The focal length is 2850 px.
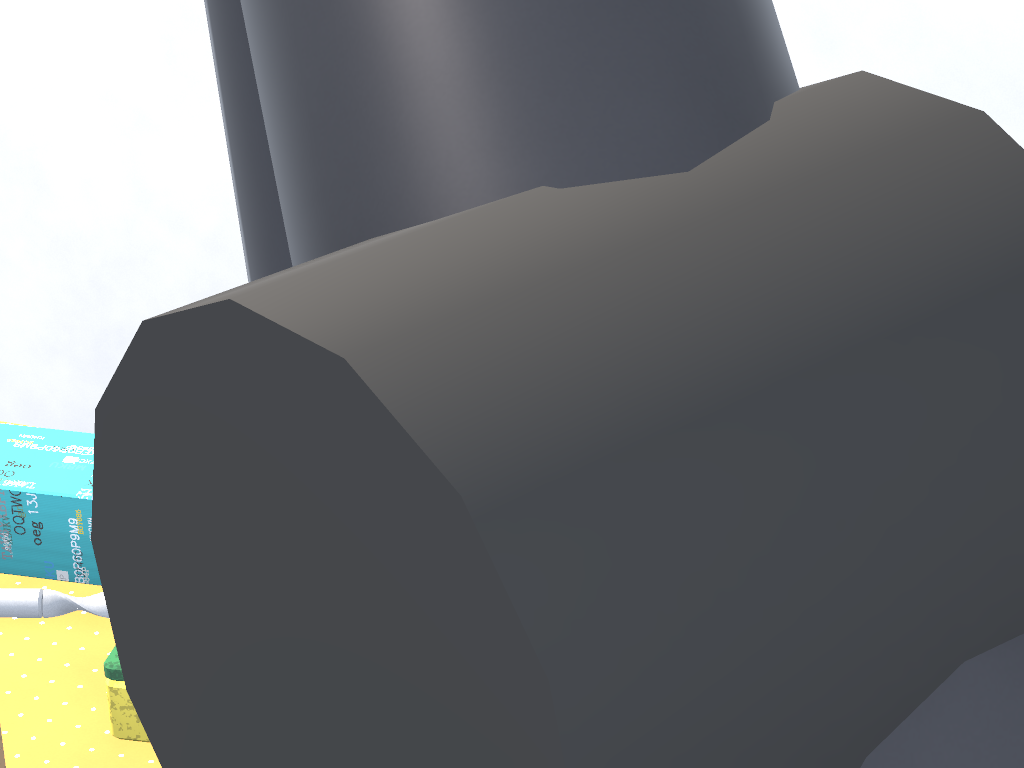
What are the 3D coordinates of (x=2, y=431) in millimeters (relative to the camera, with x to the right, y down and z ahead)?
(-190, 18, 1065)

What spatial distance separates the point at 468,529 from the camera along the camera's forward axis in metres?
0.326

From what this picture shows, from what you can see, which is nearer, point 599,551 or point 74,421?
point 599,551

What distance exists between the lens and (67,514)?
1024mm

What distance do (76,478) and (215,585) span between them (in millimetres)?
664

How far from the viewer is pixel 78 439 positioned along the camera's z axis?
3.471ft

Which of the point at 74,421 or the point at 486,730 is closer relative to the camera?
the point at 486,730

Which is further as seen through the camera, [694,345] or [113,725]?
[113,725]

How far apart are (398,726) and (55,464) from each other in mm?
706

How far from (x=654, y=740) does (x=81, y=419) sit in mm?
1273

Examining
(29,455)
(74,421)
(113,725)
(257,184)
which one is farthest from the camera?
(74,421)

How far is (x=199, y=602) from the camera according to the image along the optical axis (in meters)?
0.382

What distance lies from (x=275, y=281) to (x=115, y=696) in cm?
59.9

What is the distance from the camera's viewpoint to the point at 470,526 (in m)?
0.325

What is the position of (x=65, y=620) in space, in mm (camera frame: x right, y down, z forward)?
(-159, 84, 1015)

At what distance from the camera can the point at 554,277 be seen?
0.353 m

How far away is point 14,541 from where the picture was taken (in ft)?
3.399

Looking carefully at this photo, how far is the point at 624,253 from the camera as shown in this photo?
0.360 m

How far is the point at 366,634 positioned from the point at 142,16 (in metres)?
1.135

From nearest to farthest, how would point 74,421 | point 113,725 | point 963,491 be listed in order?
point 963,491
point 113,725
point 74,421

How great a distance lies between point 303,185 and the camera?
1.345 feet

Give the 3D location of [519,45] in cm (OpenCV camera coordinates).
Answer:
(0.1, -4.6, 39.1)
